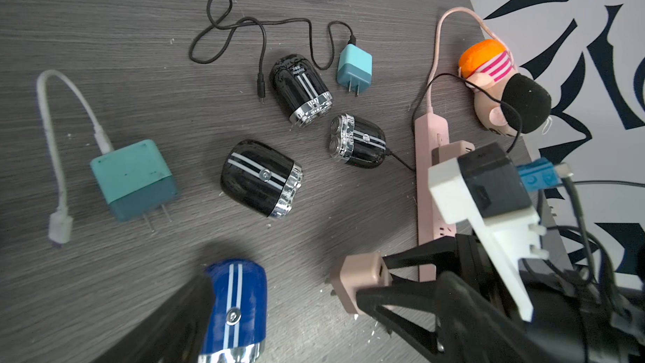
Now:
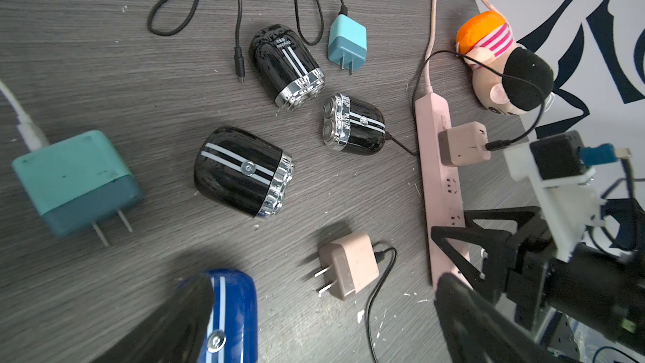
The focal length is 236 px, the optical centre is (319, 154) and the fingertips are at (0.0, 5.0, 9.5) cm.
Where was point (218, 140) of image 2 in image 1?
[241, 150]
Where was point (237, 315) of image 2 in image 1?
[251, 296]
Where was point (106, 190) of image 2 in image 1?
[154, 187]
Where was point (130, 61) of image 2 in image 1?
[174, 84]
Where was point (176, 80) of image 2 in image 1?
[209, 99]
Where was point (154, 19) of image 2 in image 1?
[194, 49]
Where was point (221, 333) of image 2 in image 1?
[237, 310]
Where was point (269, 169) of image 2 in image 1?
[282, 176]
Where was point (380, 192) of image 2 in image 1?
[379, 202]
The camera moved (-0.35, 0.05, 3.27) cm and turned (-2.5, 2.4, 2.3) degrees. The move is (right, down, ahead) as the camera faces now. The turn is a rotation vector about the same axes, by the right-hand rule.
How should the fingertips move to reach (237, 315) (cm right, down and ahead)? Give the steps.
Same point in image 1: (251, 296)
Lens distortion: small
Without the rotation = (251, 296) rotated by (2.5, -2.4, -2.3) degrees = (248, 287)
Disparity in y = 287 - 315 = -28 px
Pixels from centre = 287 - 154 = 133 px
Depth = (focal length * move down - pixels from centre * move ahead) / disparity = (236 * 0.05 - 133 * 3.27) / (-28) = (11.8 - 434.91) / (-28) = -423.11 / (-28) = 15.1 cm
Right of the camera: about -5.3 cm
Down from the camera: about 9.7 cm
Offset = (right, down, depth) - fingertips = (-5.3, 9.7, 15.1) - (0.0, 5.0, 9.5) = (-5.3, 4.7, 5.6) cm
If I closed now, would that point be between the fingertips? no
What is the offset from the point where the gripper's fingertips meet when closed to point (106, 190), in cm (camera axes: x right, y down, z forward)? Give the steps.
Same point in image 1: (154, 187)
Lens distortion: small
Without the rotation = (154, 187) rotated by (2.5, -2.4, -2.3) degrees = (141, 184)
Disparity in x = 141 - 106 = 35 px
Pixels from centre = 141 - 319 = -178 px
Depth = (focal length * move right - pixels from centre * move ahead) / disparity = (236 * (-0.35) - (-178) * 3.27) / 35 = (-82.6 - (-582.06)) / 35 = 499.46 / 35 = 14.3 cm
Right of the camera = (x - centre x) * depth / focal length = (106 - 319) * 14.3 / 236 = -12.9 cm
Down from the camera = (y - centre y) * depth / focal length = (190 - 154) * 14.3 / 236 = 2.2 cm
Offset = (right, down, depth) - fingertips = (-12.9, 2.2, 14.3) - (0.0, 5.0, 9.5) = (-12.9, -2.8, 4.8) cm
If I closed now, would that point be between the fingertips? no
